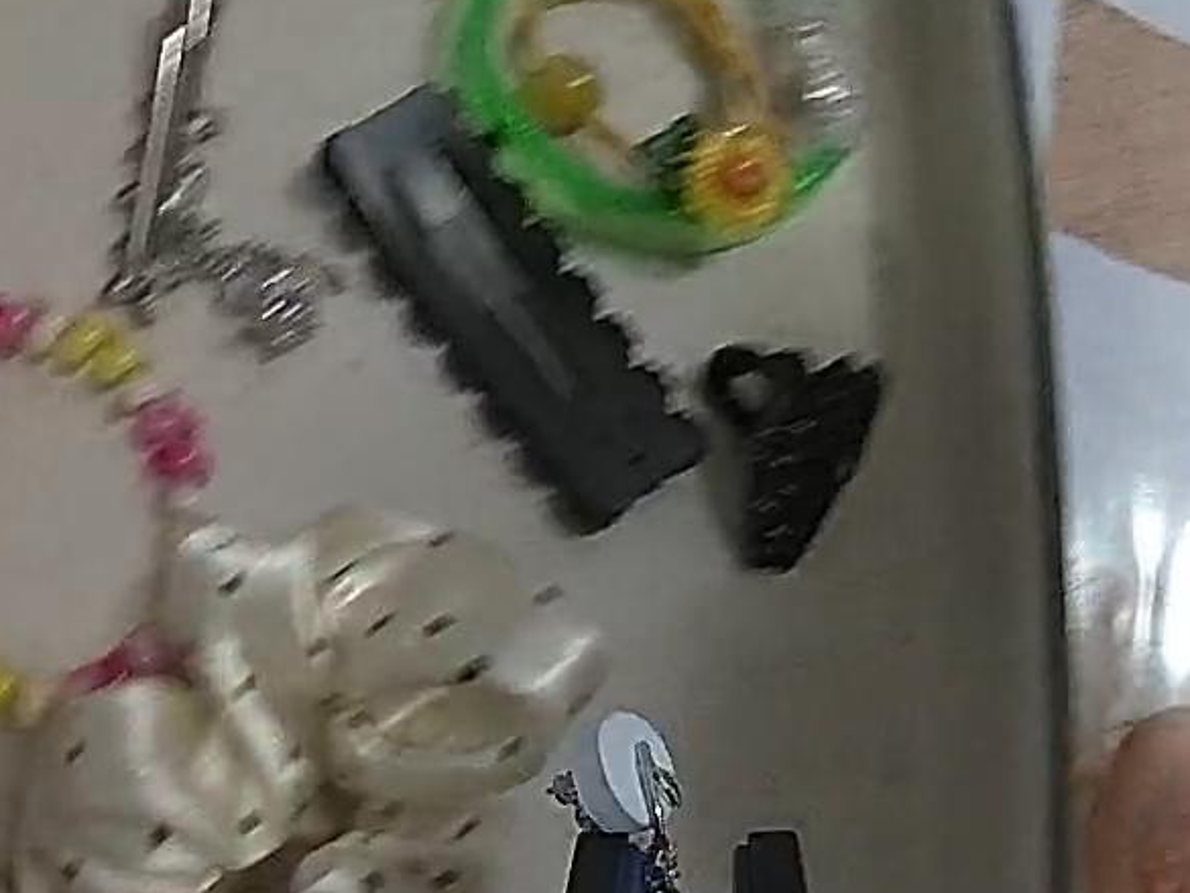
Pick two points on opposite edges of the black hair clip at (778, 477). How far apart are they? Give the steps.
Actual size ≈ 3.7 cm
Opposite edges: (765, 570), (797, 353)
Apparent size = √((797 - 765)² + (570 - 353)²) = 219 px
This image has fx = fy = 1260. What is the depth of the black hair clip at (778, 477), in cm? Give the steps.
Distance = focal length · actual size / apparent size = 1260 · 3.7 / 219 = 21.3 cm
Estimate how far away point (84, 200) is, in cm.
19.7
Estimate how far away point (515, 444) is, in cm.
20.7
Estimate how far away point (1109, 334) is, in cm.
24.7
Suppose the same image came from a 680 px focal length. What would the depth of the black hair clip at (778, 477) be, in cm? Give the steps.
Distance = focal length · actual size / apparent size = 680 · 3.7 / 219 = 11.5 cm
